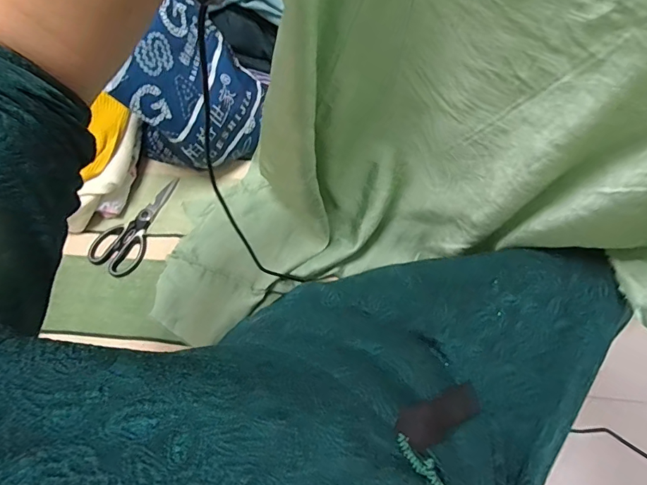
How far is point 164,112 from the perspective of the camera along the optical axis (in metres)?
0.59

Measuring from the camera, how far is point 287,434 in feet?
0.76

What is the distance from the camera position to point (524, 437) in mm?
477

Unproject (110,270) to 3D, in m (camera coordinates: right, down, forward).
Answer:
(-0.344, 0.045, 0.689)

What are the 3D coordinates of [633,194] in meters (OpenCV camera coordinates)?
(0.270, -0.042, 0.372)

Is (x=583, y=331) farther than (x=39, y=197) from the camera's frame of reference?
Yes

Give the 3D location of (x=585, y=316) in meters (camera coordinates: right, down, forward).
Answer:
(0.305, 0.087, 0.499)

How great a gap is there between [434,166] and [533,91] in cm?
18.7

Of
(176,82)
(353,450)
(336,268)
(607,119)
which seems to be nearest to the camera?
(353,450)

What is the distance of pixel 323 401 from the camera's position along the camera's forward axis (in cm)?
27.0

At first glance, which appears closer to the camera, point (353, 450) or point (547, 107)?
point (353, 450)

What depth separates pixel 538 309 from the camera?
50.6 cm

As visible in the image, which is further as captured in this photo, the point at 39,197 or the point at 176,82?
the point at 176,82

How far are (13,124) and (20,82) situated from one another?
0.091 ft

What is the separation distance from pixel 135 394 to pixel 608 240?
0.48m

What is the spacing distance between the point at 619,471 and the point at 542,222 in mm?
1005

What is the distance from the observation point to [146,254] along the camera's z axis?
0.70 m

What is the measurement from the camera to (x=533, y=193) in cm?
45.5

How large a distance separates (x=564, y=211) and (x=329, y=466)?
0.36m

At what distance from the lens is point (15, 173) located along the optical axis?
0.23 metres

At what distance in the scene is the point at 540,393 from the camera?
1.613ft

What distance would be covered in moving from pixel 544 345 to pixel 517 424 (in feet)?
0.32

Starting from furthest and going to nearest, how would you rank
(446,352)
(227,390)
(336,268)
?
(336,268) → (446,352) → (227,390)
